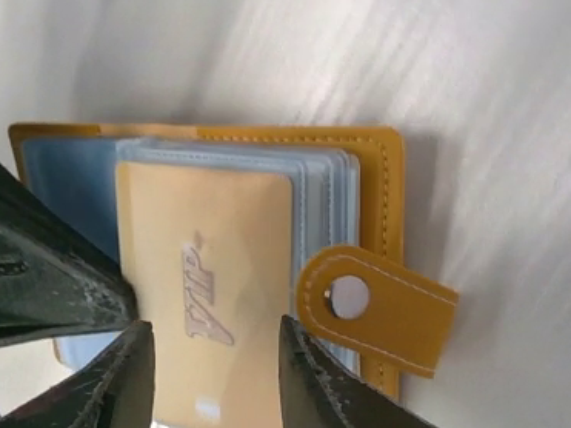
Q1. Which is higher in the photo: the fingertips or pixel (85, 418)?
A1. The fingertips are higher in the photo.

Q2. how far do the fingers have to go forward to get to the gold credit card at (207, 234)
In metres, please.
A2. 0.030 metres ahead.

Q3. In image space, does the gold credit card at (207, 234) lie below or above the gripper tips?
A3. The gold credit card at (207, 234) appears above the gripper tips in the picture.

